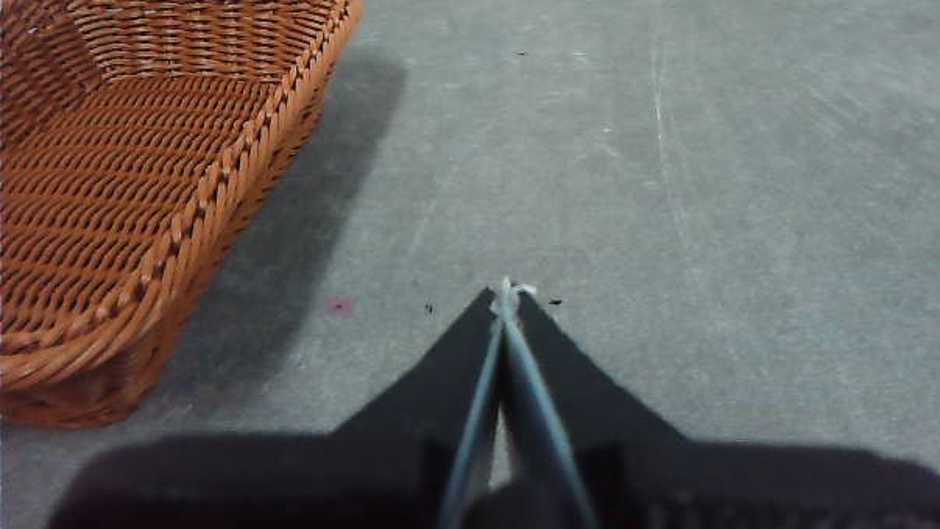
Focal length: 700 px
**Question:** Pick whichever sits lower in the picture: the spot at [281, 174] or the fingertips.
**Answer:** The fingertips are lower in the picture.

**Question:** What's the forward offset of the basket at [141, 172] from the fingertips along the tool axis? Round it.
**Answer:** Still 0.21 metres.

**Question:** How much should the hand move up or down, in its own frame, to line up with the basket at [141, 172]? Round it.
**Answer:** Go 0.05 metres down.

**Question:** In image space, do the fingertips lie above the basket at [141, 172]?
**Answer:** No.

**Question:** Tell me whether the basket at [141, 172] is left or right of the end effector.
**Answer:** I'm going with left.

